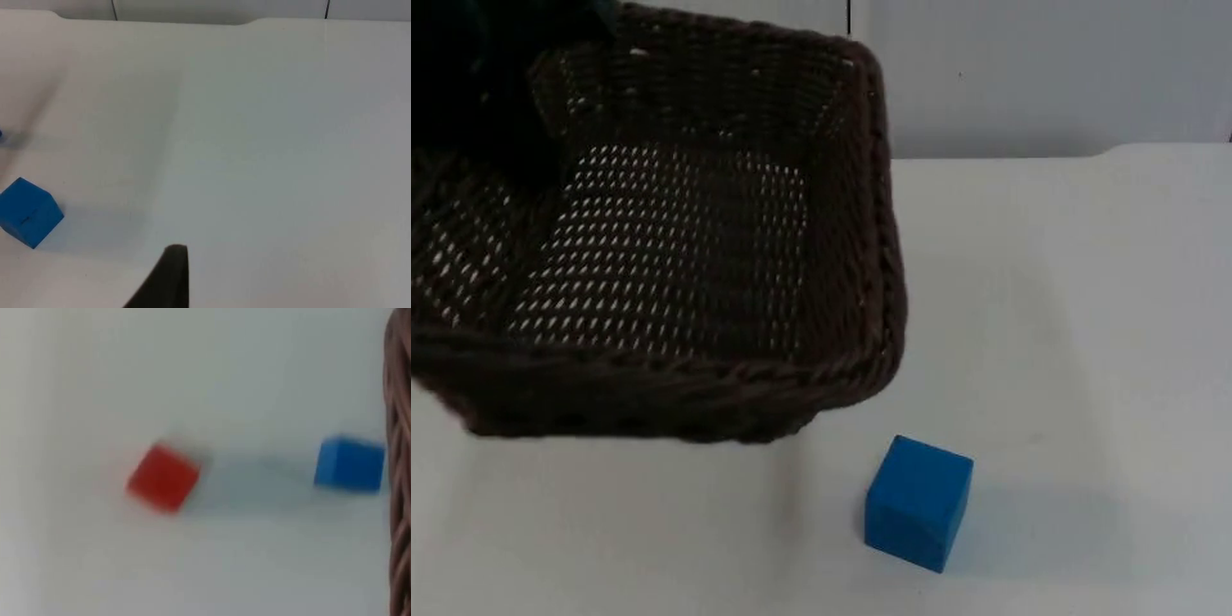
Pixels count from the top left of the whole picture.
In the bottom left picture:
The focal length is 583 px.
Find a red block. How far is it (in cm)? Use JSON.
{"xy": [162, 477], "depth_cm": 29.4}
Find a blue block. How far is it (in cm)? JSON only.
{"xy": [349, 462], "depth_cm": 32.3}
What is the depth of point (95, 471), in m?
0.31
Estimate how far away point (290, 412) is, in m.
0.35
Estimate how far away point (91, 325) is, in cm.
32.5
